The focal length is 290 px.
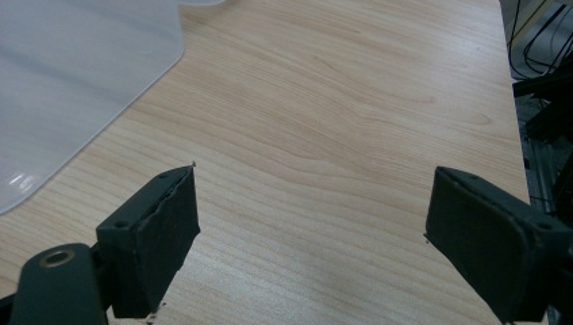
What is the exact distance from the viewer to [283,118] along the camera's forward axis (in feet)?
0.62

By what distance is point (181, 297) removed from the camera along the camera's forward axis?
4.87 inches

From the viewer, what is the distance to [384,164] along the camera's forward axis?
179mm

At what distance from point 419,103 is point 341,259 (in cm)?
13.8

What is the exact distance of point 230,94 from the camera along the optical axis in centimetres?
19.7

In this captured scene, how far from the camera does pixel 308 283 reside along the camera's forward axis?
0.438 ft

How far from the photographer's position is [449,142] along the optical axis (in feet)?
0.65

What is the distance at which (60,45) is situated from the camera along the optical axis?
7.92 inches

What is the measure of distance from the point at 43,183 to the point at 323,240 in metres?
0.14

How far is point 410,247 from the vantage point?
15.0 centimetres

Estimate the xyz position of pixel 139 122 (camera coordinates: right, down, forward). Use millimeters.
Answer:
(-86, -23, 173)

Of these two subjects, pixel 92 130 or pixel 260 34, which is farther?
pixel 260 34

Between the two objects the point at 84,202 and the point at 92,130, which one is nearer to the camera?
the point at 84,202

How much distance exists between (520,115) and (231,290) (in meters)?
1.47

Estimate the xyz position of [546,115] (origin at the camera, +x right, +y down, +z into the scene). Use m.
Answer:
(0.979, -0.174, 1.095)

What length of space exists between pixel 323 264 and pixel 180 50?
177 mm

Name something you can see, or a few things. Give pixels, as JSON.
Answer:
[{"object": "clear box", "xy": [61, 87]}]

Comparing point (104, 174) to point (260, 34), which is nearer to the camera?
point (104, 174)
